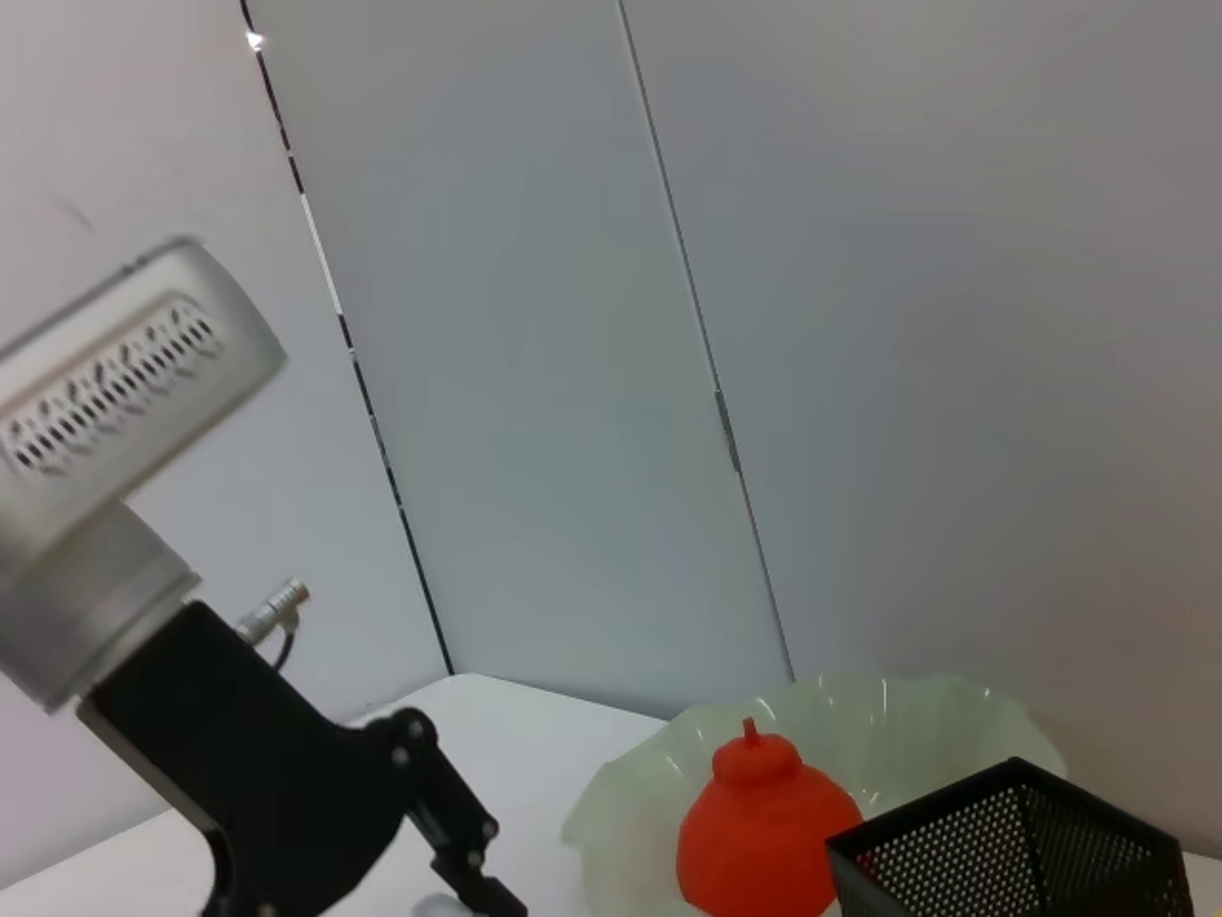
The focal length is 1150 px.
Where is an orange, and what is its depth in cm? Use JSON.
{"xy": [757, 833], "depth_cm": 48.0}
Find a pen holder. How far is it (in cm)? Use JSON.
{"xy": [1020, 858], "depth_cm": 36.2}
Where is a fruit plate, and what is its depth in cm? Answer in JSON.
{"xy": [915, 736], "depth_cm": 57.0}
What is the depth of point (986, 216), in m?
0.484
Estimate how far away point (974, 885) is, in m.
0.359
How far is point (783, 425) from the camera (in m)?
0.612
